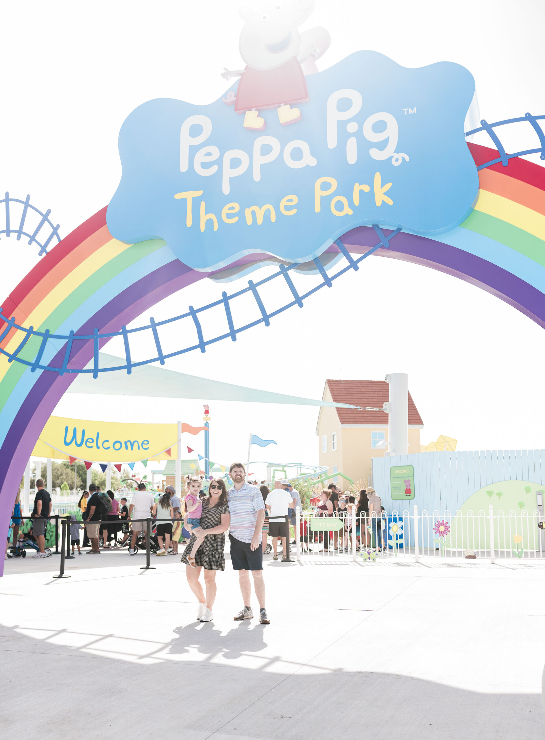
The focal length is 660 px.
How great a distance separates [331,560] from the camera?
1306 cm

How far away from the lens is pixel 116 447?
1766cm

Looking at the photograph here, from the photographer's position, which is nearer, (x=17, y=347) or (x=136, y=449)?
(x=17, y=347)

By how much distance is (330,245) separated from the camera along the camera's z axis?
7.41m

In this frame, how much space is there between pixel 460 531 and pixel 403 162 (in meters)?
10.2

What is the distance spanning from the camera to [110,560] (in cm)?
1322

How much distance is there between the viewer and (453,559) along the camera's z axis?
13297 mm

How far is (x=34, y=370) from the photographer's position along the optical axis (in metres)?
8.18

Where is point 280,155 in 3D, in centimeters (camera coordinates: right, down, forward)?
(10, -247, 754)

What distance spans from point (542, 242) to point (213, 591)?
4945mm

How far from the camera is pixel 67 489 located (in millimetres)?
50656

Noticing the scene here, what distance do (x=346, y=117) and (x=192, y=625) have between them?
5721 millimetres

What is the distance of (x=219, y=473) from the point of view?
37156 millimetres

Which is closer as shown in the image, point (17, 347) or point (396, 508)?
point (17, 347)

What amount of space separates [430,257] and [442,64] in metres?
2.04

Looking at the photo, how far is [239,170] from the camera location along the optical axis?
766 cm

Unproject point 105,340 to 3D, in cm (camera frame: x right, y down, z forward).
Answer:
(-220, -39, 866)

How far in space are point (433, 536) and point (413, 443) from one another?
635 inches

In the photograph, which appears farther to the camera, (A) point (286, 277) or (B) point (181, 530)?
(B) point (181, 530)

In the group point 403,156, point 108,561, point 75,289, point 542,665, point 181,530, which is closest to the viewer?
point 542,665

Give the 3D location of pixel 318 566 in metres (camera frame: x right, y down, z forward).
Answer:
(0.85, 3.61, 12.09)

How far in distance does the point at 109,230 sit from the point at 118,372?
189 inches

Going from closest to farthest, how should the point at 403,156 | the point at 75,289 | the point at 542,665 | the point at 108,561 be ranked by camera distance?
the point at 542,665 < the point at 403,156 < the point at 75,289 < the point at 108,561
